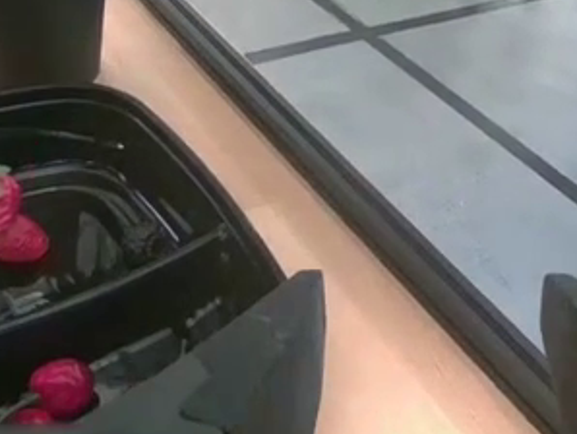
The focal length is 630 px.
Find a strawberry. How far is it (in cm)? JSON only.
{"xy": [20, 245], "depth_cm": 29.9}
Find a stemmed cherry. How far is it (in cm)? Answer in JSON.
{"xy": [59, 398], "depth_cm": 25.2}
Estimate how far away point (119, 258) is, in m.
0.325
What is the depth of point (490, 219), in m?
1.737
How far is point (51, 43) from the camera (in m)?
0.390
